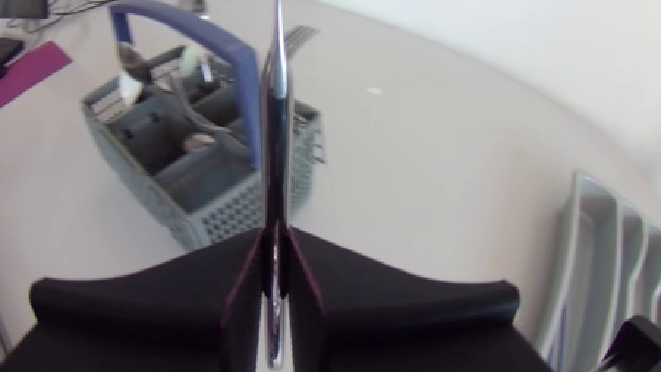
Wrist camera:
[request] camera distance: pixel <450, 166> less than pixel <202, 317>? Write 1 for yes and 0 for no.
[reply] 0
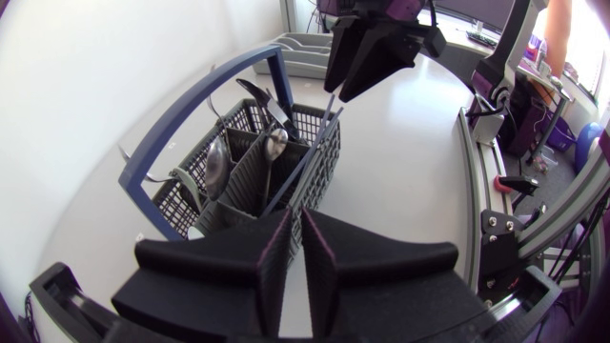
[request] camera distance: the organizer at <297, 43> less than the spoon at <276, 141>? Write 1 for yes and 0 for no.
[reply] 0
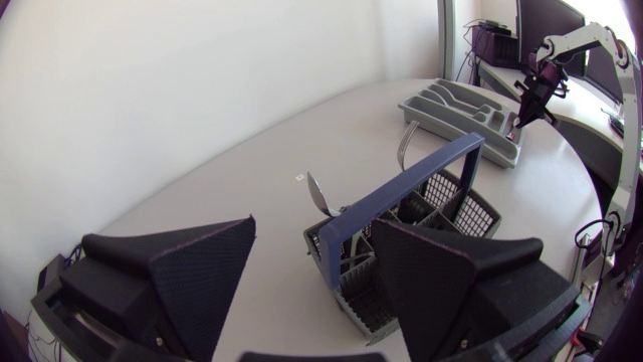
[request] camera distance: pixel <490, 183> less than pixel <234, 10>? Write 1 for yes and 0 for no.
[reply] 1
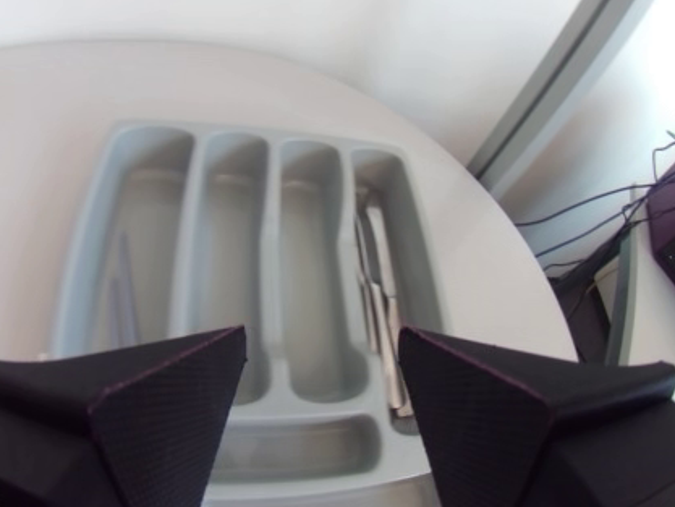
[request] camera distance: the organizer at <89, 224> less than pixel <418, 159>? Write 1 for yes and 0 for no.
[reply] 1
